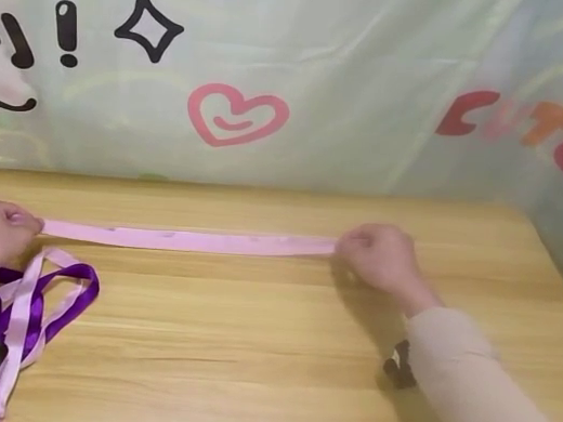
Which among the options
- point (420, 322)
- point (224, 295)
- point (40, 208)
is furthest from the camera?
point (40, 208)

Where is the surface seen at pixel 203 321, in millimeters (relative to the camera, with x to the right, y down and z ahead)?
(-91, 142, 592)

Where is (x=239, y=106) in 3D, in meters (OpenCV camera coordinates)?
(-0.050, -0.139, 0.598)

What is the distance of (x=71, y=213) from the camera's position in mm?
703

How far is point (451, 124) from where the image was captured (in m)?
0.68

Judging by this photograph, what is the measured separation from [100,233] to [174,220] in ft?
0.40

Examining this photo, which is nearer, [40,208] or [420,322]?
[420,322]

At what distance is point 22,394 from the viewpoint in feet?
1.60

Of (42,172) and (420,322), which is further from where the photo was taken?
(42,172)

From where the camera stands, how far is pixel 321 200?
80.2 centimetres

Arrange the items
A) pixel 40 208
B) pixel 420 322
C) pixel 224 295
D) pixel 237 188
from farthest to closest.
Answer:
pixel 237 188
pixel 40 208
pixel 224 295
pixel 420 322

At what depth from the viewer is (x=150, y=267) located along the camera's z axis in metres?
0.62

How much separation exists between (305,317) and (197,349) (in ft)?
0.45

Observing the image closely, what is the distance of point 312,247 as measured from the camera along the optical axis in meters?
0.71

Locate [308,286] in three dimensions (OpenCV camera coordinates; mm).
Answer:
(32, 105, 659)

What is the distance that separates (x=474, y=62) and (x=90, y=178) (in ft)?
1.78

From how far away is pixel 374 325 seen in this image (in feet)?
2.07

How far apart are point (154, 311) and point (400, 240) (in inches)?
11.61

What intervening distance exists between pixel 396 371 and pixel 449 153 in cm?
34.6

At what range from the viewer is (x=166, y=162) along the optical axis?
70.4 centimetres

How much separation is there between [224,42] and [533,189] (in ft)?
1.71

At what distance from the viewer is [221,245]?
672 millimetres

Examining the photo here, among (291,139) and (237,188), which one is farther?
(237,188)
